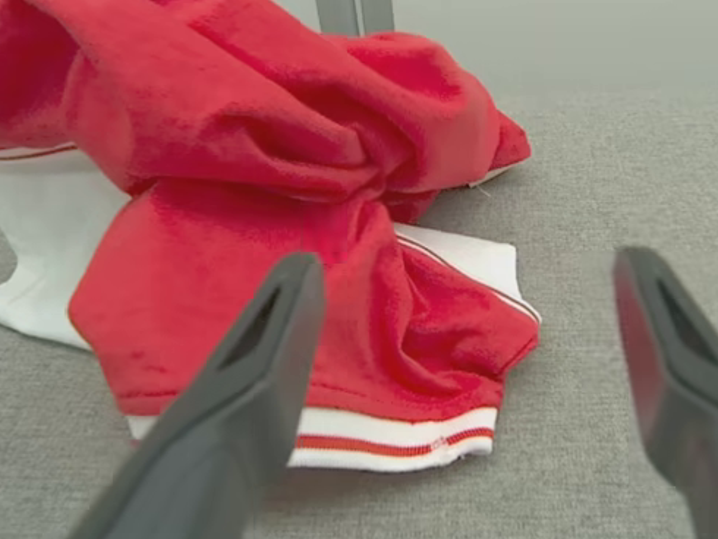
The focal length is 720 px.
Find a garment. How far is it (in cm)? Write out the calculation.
Pixel: (236, 157)
Edges: (123, 414), (274, 3)
Size in pixels = √((274 − 123)² + (414 − 3)²) = 438 px
Physical size ≈ 12.4 cm
Distance from the camera = focal length × physical size ÷ size in pixels = 720 × 12.4 ÷ 438 = 20.4 cm
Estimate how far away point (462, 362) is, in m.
0.23
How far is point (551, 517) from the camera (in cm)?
20.2
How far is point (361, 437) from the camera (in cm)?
20.2
